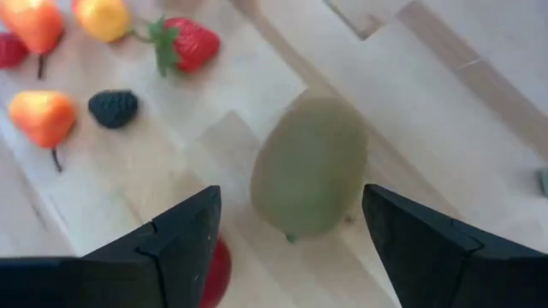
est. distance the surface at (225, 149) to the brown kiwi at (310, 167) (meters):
0.053
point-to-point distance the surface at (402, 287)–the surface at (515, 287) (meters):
0.038
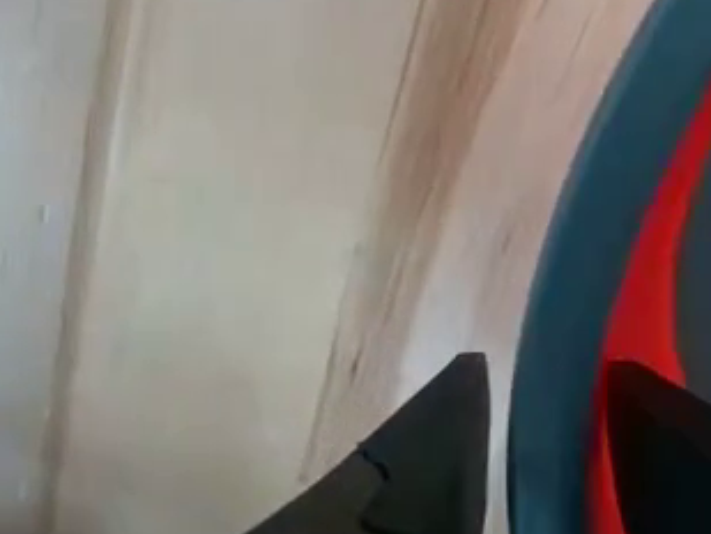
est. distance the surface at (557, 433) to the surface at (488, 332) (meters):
0.077
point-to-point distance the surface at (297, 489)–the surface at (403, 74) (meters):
0.100
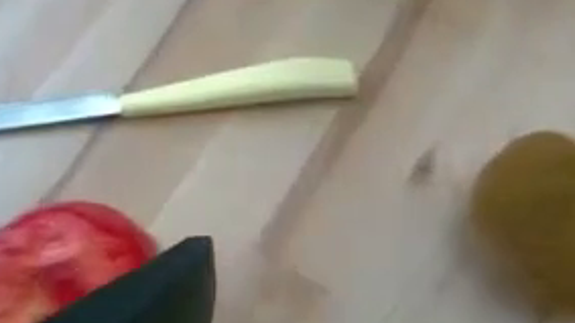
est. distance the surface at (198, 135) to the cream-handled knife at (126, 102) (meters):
0.036
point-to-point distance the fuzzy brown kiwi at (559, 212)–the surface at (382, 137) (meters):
0.093
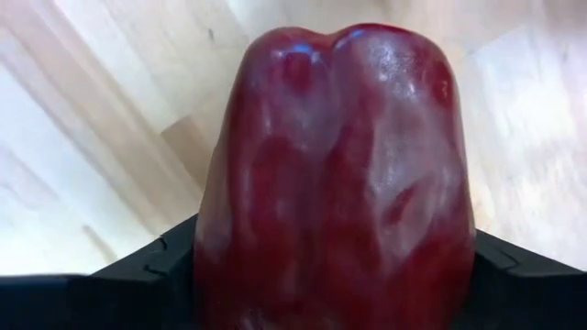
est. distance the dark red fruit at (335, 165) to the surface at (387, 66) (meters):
0.025
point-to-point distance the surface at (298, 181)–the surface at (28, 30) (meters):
0.097
